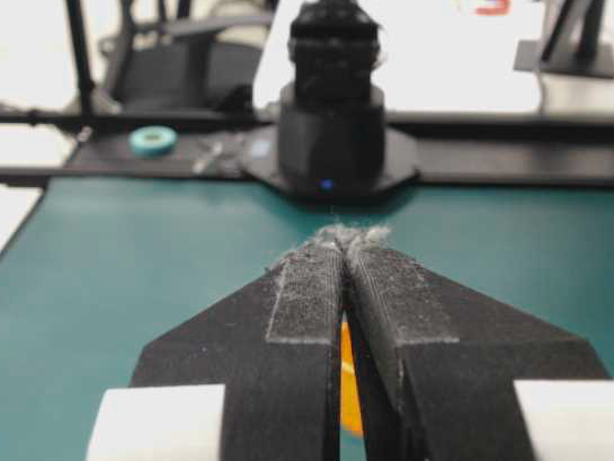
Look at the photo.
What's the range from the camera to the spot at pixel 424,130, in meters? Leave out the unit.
0.932

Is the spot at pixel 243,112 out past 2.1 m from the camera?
No.

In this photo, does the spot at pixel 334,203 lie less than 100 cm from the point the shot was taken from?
Yes.

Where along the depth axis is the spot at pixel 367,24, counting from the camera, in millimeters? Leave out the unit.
698

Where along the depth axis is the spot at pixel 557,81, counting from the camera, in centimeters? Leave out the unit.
109.9

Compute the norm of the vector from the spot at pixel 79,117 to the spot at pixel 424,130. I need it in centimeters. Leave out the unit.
44.4

